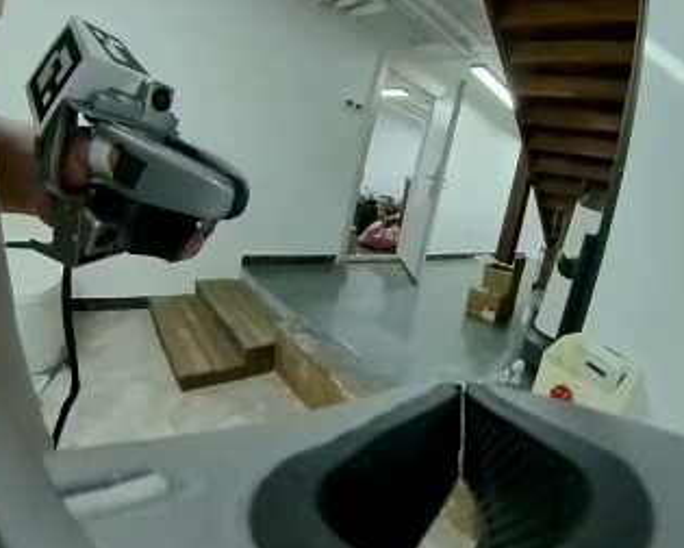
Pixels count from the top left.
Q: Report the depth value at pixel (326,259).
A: 127.2 in
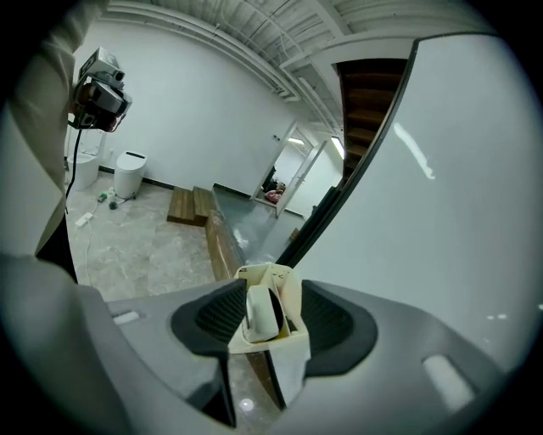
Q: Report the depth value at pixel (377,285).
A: 4.2 in
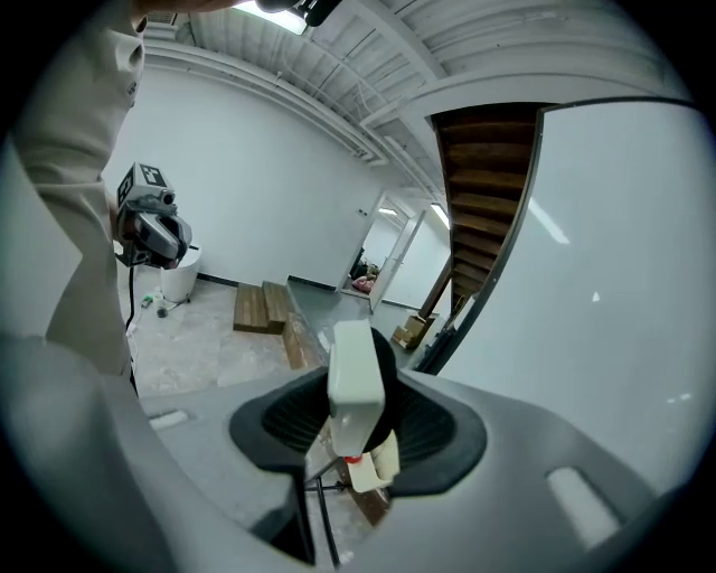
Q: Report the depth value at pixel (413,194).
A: 113.7 in
